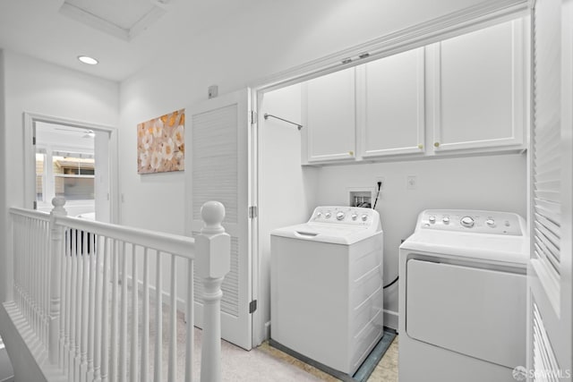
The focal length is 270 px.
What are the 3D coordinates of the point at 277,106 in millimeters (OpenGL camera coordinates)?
(-73, 722, -2352)

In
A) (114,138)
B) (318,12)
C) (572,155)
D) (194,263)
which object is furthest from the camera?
(114,138)

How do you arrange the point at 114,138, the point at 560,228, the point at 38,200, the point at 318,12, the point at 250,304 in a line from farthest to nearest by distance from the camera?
the point at 38,200
the point at 114,138
the point at 250,304
the point at 318,12
the point at 560,228

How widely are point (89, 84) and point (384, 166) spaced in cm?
355

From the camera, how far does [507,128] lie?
1677 mm

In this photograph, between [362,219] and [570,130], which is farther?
[362,219]

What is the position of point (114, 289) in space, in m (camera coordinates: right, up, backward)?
(-0.71, -0.41, -1.13)

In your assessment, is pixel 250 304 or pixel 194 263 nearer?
pixel 194 263

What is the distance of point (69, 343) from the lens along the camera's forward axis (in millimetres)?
1532

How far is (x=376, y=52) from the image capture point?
151 cm

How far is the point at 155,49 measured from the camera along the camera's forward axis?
2826 mm

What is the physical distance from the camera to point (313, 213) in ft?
8.40

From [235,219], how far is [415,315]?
1333 millimetres

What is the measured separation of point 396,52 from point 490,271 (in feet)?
3.95

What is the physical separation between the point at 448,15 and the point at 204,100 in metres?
1.91

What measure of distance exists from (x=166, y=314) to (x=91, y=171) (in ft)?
18.1

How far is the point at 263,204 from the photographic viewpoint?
84.3 inches

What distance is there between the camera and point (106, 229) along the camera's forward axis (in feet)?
3.78

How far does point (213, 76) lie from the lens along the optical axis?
2393 millimetres

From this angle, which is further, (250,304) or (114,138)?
(114,138)

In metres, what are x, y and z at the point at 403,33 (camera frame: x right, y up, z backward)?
(0.59, 0.80, -1.39)

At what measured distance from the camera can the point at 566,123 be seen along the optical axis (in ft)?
1.70

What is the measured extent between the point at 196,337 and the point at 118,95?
317cm
